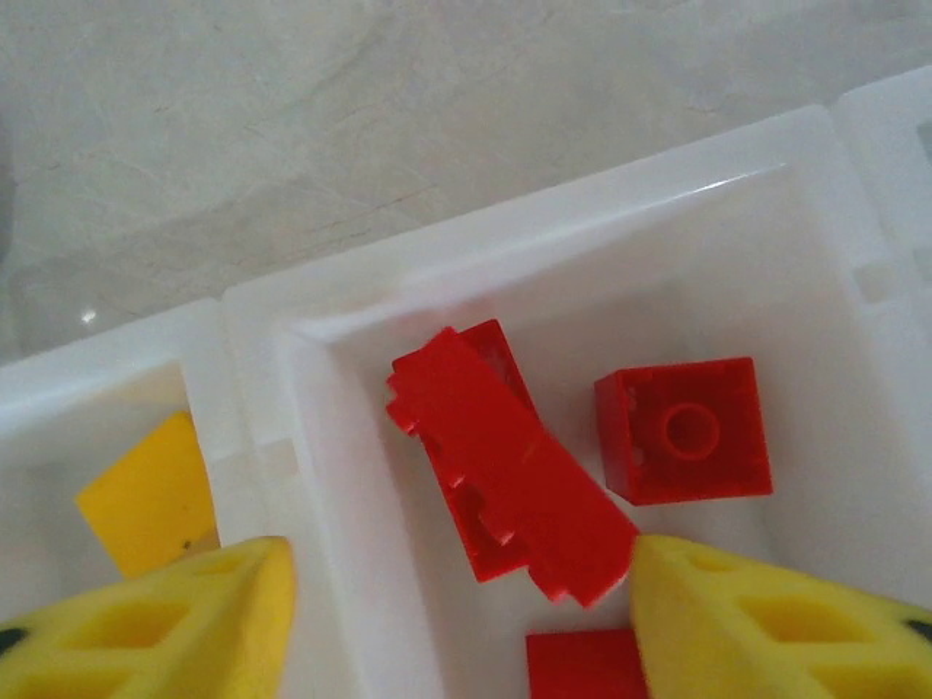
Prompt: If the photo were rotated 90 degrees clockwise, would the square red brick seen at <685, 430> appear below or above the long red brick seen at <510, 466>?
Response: below

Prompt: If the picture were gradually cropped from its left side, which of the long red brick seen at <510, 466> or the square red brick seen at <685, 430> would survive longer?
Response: the square red brick

